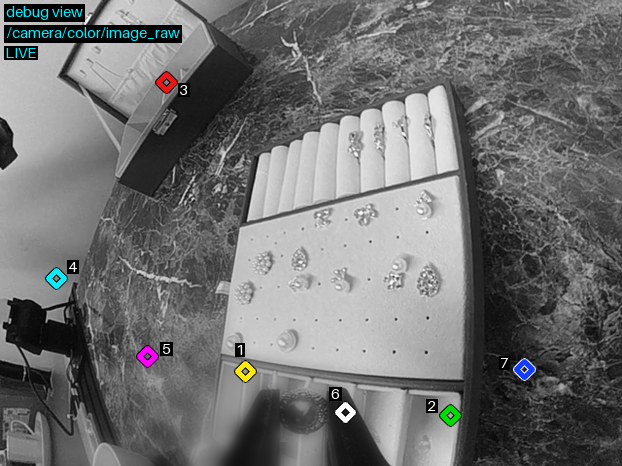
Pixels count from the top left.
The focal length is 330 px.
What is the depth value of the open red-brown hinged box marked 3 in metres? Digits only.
0.484
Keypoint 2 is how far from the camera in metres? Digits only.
0.106
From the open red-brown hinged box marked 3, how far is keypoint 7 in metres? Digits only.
0.580
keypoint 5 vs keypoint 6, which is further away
keypoint 5
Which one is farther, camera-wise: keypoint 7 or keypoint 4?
keypoint 4
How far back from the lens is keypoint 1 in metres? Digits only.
0.182
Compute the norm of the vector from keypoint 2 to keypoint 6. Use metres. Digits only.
0.061
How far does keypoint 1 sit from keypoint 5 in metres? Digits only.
0.194
